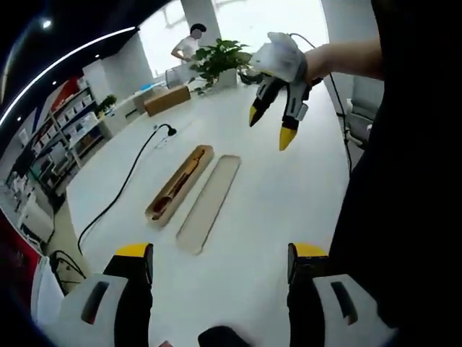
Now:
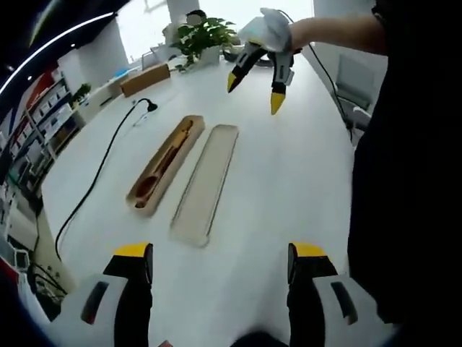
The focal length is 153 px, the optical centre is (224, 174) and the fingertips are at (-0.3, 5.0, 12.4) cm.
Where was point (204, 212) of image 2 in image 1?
[203, 227]
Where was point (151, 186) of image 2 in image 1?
[165, 204]
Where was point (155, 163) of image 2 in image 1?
[170, 186]
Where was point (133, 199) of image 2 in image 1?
[151, 213]
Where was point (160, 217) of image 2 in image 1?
[169, 229]
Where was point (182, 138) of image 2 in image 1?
[193, 166]
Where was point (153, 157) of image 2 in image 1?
[169, 181]
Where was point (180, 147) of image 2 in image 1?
[191, 173]
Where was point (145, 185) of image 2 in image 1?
[161, 203]
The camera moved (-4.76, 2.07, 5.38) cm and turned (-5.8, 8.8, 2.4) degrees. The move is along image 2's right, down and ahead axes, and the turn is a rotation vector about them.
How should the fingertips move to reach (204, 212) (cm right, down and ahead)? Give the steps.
In image 1: (203, 227)
Lens distortion: small
Without the rotation = (203, 227) rotated by (5.8, -8.8, -2.4) degrees = (181, 213)
Disparity in x = 181 - 204 = -23 px
Pixels from centre = 181 - 224 = -43 px
Depth = (focal length × move right - pixels from centre × move ahead) / disparity = (153 × (-4.76) - (-43) × 5.38) / (-23) = (-728.28 - (-231.34)) / (-23) = -496.94 / (-23) = 21.6 cm
Right of the camera ≈ -2.9 cm
Down from the camera ≈ 5.6 cm
Offset = (right, down, depth) - fingertips = (-2.9, 5.6, 21.6) - (-0.3, 5.0, 12.4) = (-2.6, 0.6, 9.2) cm
Between the fingers? no
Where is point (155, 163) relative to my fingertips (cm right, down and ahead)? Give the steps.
In image 1: (170, 186)
Lens distortion: too large to triangulate
Depth by eye ≈ 26.5 cm
Right of the camera ≈ -12.9 cm
Down from the camera ≈ -1.9 cm
Offset = (right, down, depth) - fingertips = (-12.9, -1.9, 26.5) - (-0.3, 5.0, 12.4) = (-12.6, -6.9, 14.1) cm
Between the fingers? no
